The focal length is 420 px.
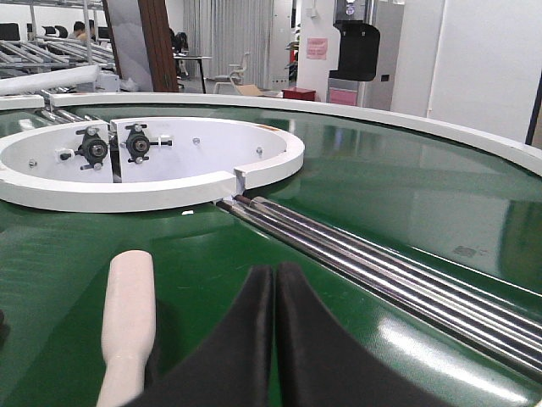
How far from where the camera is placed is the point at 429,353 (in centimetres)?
35.8

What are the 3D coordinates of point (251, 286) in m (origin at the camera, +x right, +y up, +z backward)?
(-0.005, -0.025, -0.106)

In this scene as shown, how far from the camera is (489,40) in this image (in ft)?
10.240

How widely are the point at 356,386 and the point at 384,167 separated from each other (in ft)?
2.901

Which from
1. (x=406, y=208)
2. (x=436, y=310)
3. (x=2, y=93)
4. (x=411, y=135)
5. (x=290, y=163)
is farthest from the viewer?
(x=2, y=93)

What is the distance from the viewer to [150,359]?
0.311 metres

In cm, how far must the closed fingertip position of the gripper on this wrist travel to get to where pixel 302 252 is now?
42.2

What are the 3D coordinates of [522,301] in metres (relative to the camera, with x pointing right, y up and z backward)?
(0.267, -0.119, -0.448)

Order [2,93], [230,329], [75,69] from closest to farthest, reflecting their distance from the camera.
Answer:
[230,329], [2,93], [75,69]

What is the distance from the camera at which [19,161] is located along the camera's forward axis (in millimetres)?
836

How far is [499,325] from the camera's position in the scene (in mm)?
407

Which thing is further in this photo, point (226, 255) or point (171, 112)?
point (171, 112)

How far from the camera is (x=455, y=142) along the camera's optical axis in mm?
1205

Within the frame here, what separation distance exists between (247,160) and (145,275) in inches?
29.99

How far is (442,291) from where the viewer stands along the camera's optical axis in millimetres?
460

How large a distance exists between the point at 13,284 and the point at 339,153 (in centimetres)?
75.1

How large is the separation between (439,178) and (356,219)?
1.001 ft

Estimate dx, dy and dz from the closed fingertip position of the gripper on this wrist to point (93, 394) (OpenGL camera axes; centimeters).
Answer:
(-12.8, -11.8, -18.2)

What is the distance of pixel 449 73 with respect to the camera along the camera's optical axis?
3381 millimetres

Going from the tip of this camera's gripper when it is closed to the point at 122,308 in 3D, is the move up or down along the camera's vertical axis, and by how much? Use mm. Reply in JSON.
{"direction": "down", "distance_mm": 62}

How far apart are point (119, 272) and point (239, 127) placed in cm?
78.9

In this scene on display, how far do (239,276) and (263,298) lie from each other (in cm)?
38.0

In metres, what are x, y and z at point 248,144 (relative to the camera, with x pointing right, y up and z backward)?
(-0.059, 0.118, -1.103)

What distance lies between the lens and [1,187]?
0.632 m

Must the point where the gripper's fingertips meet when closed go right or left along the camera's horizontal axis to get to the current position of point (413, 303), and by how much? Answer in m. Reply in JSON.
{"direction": "right", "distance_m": 0.145}

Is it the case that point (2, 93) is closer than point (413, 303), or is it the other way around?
point (413, 303)

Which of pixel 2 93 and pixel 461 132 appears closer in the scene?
pixel 461 132
